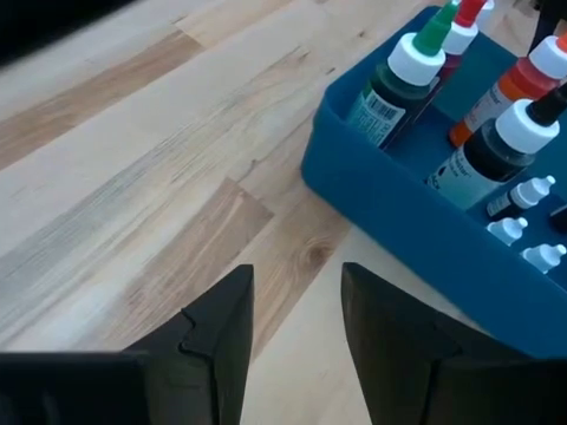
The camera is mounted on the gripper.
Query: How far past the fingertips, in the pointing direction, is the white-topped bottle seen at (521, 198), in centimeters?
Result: ~16.6 centimeters
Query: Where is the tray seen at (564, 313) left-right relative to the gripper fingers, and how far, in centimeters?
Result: right by 15.1 centimeters
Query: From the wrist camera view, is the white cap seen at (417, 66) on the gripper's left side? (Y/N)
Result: N
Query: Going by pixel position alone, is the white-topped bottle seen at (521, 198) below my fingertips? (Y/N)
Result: N
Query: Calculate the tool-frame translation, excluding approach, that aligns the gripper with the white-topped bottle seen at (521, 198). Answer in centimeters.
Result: right by 17.4 centimeters; down by 2.6 centimeters
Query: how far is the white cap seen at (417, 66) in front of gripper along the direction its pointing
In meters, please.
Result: ~0.129 meters
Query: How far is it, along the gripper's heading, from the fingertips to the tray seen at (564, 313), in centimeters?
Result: ~7.9 centimeters
